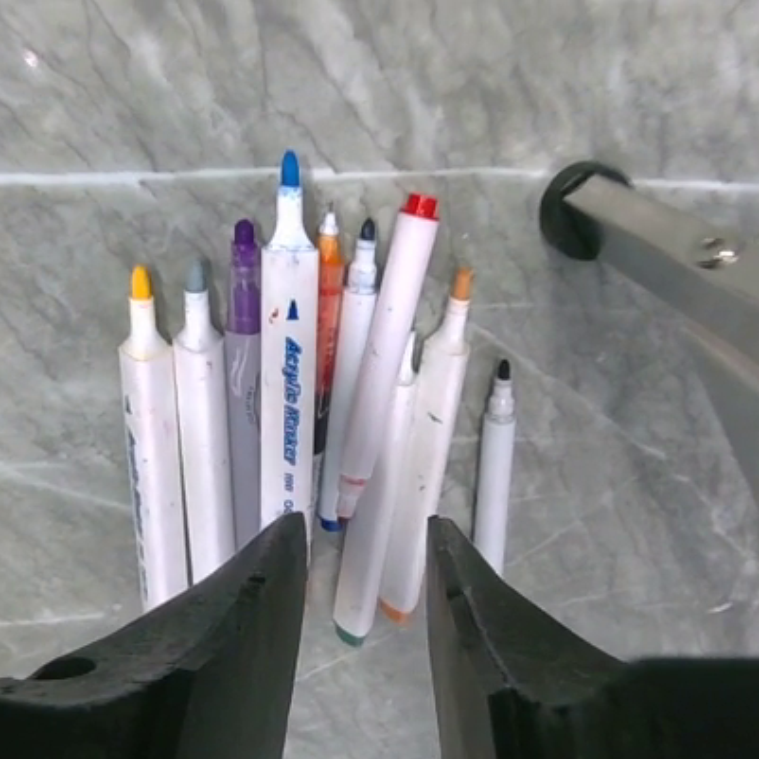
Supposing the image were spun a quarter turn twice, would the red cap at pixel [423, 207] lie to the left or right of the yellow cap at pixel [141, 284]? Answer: left
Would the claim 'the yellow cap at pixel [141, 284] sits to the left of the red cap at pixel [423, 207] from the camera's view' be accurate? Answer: yes
